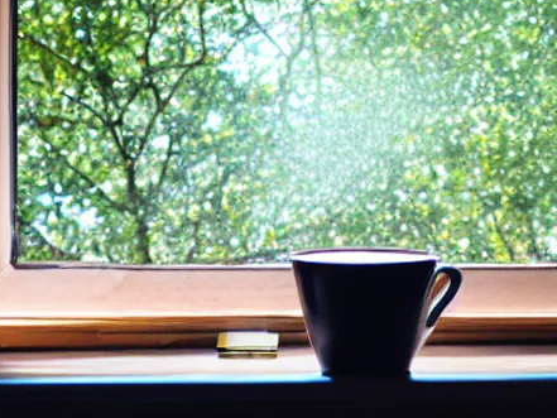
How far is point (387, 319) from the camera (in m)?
1.075
